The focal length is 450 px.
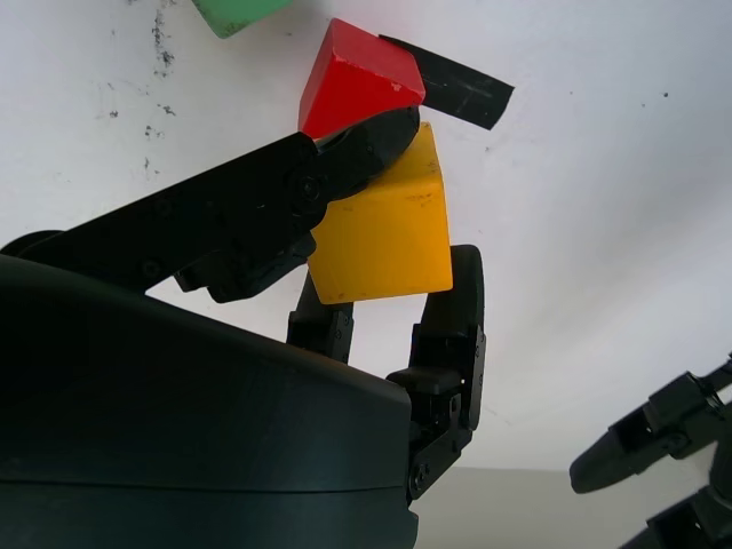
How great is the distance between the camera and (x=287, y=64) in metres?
0.24

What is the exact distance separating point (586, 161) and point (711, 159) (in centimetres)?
9.3

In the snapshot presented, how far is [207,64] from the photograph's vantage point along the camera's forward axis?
233 mm

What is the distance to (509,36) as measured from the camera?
0.782 ft

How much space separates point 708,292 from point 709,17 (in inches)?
11.62

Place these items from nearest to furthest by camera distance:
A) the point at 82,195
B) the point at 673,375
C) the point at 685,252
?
the point at 82,195 < the point at 685,252 < the point at 673,375

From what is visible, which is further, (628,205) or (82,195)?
(628,205)

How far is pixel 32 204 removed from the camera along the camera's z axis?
0.29 m

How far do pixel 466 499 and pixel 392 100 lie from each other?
0.79 meters

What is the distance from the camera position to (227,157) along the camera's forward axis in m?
0.28

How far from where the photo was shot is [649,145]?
301 millimetres

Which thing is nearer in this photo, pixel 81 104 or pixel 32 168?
pixel 81 104

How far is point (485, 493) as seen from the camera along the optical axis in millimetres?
812

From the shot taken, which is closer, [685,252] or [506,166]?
[506,166]

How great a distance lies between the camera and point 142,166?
27.5 centimetres

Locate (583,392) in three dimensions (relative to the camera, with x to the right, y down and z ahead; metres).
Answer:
(0.279, 0.156, 0.599)

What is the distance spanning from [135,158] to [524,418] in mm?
587

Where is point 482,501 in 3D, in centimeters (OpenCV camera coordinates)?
(19.6, 41.3, 82.0)

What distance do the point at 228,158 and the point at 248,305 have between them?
0.483 ft

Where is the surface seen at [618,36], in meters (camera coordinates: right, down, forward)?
(0.133, -0.132, 0.244)

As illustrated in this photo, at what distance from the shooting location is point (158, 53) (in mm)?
227

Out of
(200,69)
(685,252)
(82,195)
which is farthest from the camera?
(685,252)

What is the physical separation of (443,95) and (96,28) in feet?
0.59
